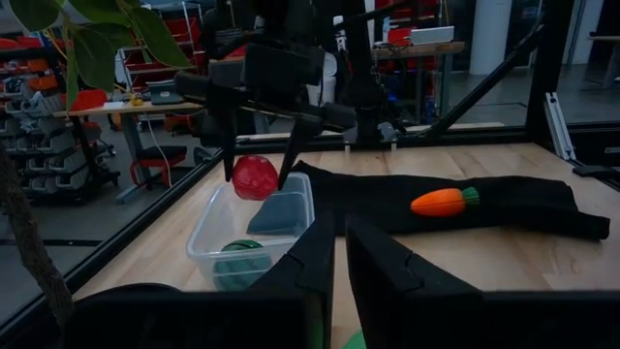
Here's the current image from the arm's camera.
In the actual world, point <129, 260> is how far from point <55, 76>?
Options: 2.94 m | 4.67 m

2.94 m

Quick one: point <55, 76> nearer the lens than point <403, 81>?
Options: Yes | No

Yes

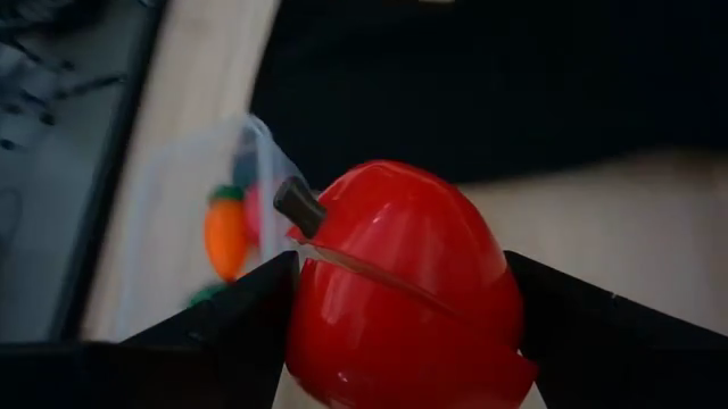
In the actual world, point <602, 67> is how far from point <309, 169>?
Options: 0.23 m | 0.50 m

0.23 m

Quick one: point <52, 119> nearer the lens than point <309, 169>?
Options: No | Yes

No

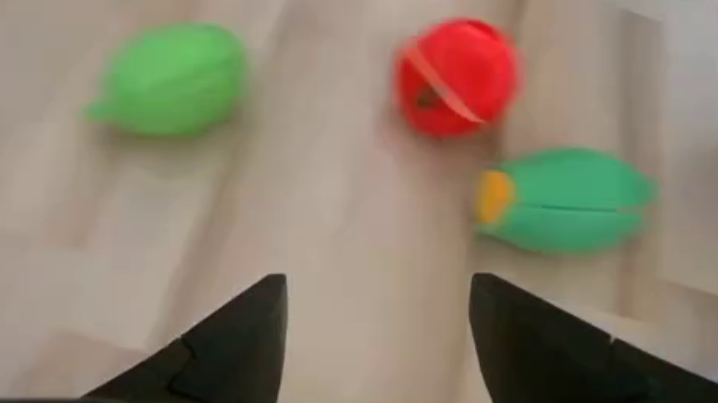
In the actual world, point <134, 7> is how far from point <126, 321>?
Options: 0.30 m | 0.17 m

0.17 m

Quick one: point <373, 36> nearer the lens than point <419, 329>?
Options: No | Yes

No

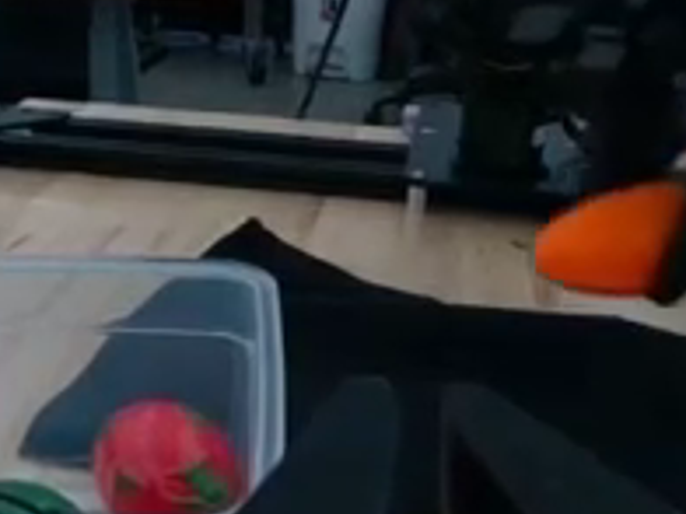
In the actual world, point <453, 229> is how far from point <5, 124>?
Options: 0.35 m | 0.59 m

0.35 m

